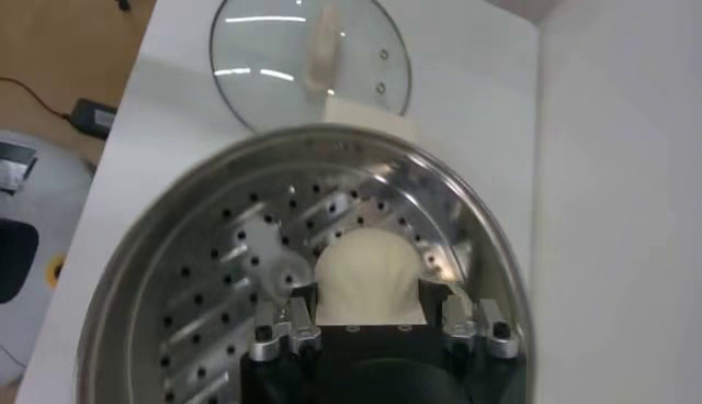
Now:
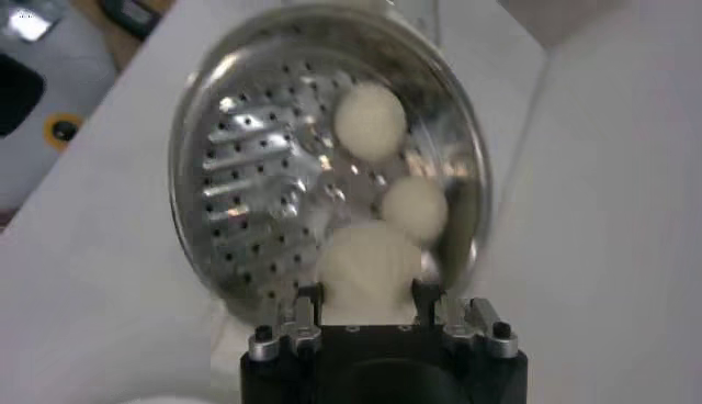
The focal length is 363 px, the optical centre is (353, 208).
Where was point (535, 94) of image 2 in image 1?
[538, 82]
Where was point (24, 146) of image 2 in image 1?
[35, 298]
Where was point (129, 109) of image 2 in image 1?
[87, 285]
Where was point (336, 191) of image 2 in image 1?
hidden
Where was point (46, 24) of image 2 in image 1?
[24, 168]
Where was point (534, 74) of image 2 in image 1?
[530, 58]
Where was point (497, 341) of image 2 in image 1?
on the gripper
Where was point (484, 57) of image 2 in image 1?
[466, 64]
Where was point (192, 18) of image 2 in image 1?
[127, 155]
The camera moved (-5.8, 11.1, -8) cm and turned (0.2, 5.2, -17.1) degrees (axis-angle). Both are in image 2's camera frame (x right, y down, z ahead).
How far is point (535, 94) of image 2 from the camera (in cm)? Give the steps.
In image 1: (538, 82)
Lens distortion: small
Corrected for the turn = (538, 82) rotated by (-0.2, -5.2, 17.1) degrees = (525, 141)
Parallax in y = 141 - 94 = 47 px
Pixels from centre = 141 - 208 = -67 px
Depth = (focal length * move down - pixels from centre * move ahead) / parallax = (363 * 11.1 - (-67) * (-8)) / 47 = (4029.3 - 536) / 47 = 3493.3 / 47 = 74.3 cm
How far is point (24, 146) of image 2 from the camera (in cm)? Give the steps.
In image 1: (35, 298)
Lens distortion: small
Corrected for the turn = (35, 298) rotated by (-0.2, -5.2, 17.1) degrees = (-43, 196)
Parallax in x = -43 - 24 = -67 px
Pixels from centre = -43 - 353 = -396 px
Depth = (focal length * move right - pixels from centre * move ahead) / parallax = (363 * (-5.8) - (-396) * (-8)) / (-67) = (-2105.4 - 3168) / (-67) = -5273.4 / (-67) = 78.7 cm
